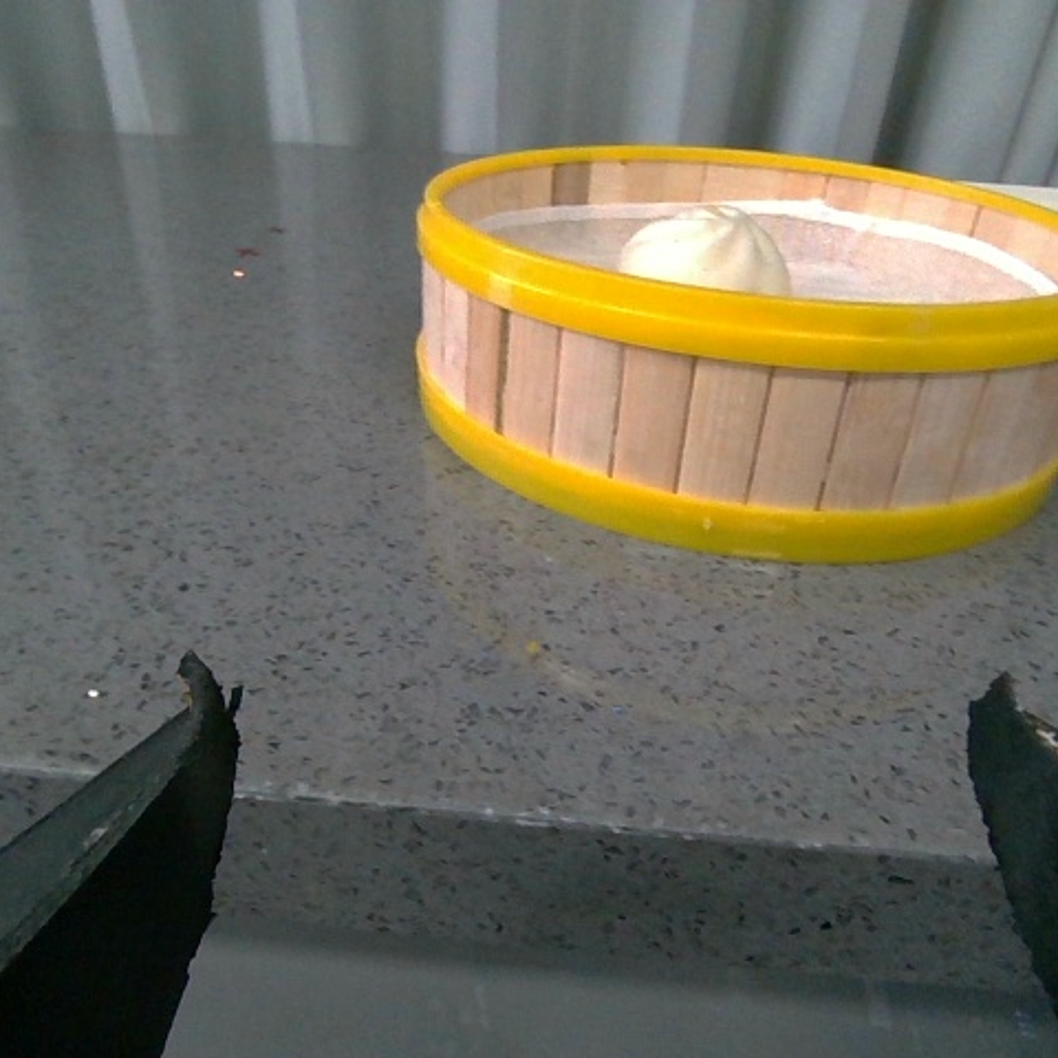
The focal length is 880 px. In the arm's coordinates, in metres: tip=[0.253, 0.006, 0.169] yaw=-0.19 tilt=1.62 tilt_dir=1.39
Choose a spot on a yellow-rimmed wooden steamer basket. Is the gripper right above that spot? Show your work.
Yellow-rimmed wooden steamer basket: at (796, 428)
Where the gripper would land: (566, 1023)
Gap right in the image ≈ 0.058 m
Gap up in the image ≈ 0.118 m
Image right, in the arm's axes = (cos(yaw), sin(yaw)) = (cos(-0.19), sin(-0.19)) = (0.982, -0.189)
Image up, in the arm's axes = (-sin(yaw), cos(yaw)) = (0.189, 0.982)
Move = gap right × image right + gap up × image up = 0.058 × (0.982, -0.189) + 0.118 × (0.189, 0.982) = (0.079, 0.105) m
Goal = tip + move = (0.253, 0.006) + (0.079, 0.105) = (0.332, 0.111) m
Length of the move = √(0.079² + 0.105²) = 0.131 m
Lined up (within 0.02 m)? 0.131 ≥ 0.02, so no
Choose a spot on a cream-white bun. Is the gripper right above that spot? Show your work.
Cream-white bun: at (715, 247)
Where the gripper would land: (566, 1023)
Gap right in the image ≈ 0.052 m
Gap up in the image ≈ 0.200 m
Image right, in the arm's axes = (cos(yaw), sin(yaw)) = (cos(-0.19), sin(-0.19)) = (0.982, -0.189)
Image up, in the arm's axes = (-sin(yaw), cos(yaw)) = (0.189, 0.982)
Move = gap right × image right + gap up × image up = 0.052 × (0.982, -0.189) + 0.200 × (0.189, 0.982) = (0.089, 0.187) m
Goal = tip + move = (0.253, 0.006) + (0.089, 0.187) = (0.342, 0.193) m
Length of the move = √(0.089² + 0.187²) = 0.207 m
Lined up (within 0.02 m)? 0.207 ≥ 0.02, so no
